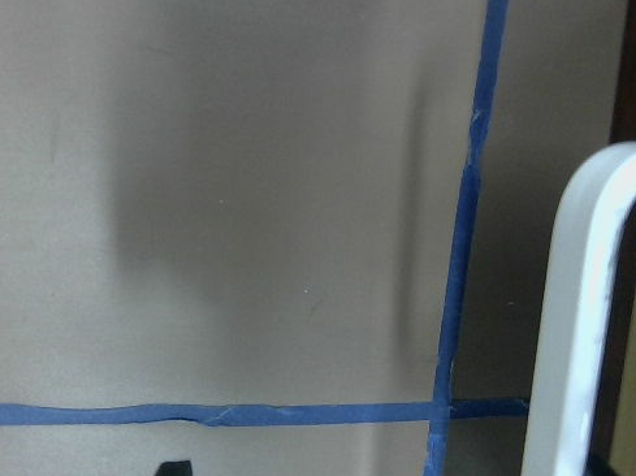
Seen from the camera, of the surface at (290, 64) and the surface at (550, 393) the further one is the surface at (290, 64).
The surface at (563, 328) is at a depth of 156 millimeters.
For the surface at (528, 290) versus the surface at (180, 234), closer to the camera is the surface at (180, 234).
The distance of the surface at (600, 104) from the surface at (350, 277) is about 150 millimeters.
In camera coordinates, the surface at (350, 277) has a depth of 281 millimeters.
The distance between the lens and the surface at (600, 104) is 295 millimeters.
